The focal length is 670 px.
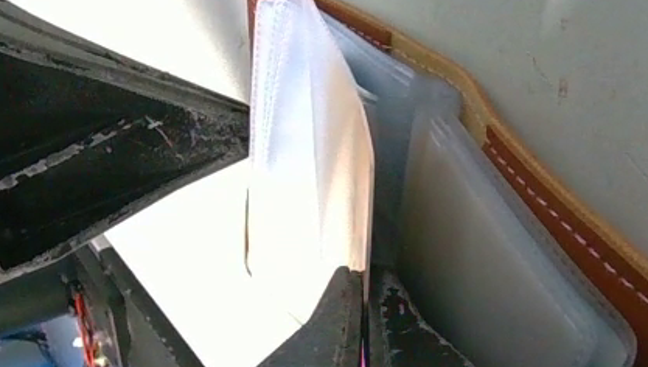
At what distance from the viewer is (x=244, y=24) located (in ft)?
0.657

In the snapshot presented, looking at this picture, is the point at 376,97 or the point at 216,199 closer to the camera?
the point at 376,97

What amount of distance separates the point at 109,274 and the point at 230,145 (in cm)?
26.8

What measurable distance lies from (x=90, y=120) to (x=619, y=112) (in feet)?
0.434

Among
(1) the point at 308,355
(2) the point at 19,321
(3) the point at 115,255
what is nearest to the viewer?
(1) the point at 308,355

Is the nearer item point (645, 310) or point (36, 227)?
point (645, 310)

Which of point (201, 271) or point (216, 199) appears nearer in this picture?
point (216, 199)

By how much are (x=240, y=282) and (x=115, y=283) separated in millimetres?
198

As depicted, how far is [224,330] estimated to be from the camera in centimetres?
28.5

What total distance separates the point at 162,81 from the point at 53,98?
0.090 ft

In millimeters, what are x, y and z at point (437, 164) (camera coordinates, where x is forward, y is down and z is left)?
(134, -4, -23)

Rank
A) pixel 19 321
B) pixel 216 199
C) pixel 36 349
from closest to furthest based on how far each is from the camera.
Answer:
pixel 216 199
pixel 19 321
pixel 36 349

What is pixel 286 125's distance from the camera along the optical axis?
6.98 inches

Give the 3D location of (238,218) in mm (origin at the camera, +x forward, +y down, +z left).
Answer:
(241, 13, 30)

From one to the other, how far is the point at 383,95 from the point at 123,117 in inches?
3.00

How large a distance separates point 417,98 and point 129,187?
0.094m

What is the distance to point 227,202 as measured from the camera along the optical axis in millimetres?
246

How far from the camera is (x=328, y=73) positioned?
153mm

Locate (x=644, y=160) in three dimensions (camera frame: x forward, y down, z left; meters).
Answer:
(0.101, -0.004, -0.050)

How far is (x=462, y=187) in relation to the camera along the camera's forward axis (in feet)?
0.425

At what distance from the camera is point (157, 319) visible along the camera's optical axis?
1.230ft

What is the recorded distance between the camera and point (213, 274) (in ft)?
0.910

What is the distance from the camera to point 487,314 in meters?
0.129
